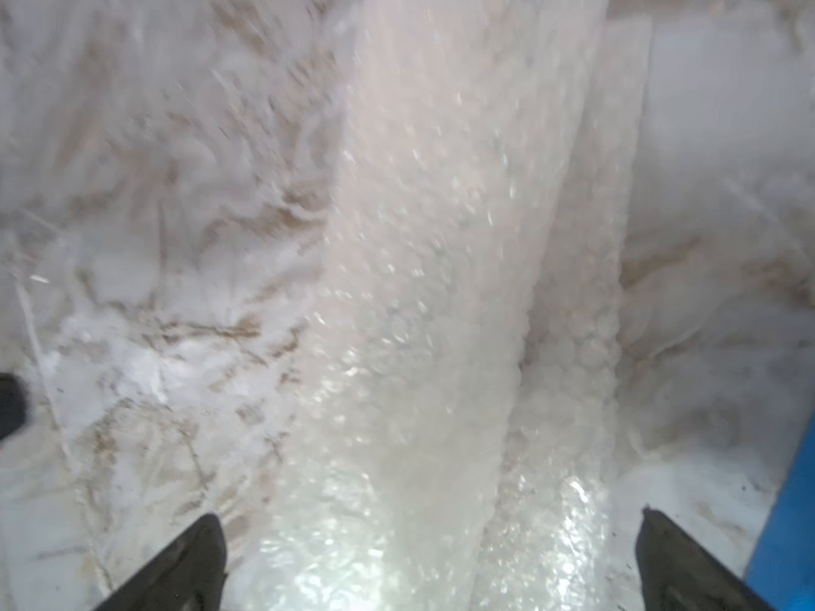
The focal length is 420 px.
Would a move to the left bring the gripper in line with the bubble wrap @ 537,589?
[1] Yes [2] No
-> 2
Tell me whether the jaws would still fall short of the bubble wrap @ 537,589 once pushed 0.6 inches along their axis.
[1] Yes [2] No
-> 1
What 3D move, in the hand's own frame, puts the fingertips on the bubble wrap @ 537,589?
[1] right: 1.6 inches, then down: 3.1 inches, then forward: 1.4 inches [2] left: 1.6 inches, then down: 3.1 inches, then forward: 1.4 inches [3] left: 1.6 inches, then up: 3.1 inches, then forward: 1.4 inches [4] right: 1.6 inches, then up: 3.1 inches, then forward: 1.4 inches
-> 1
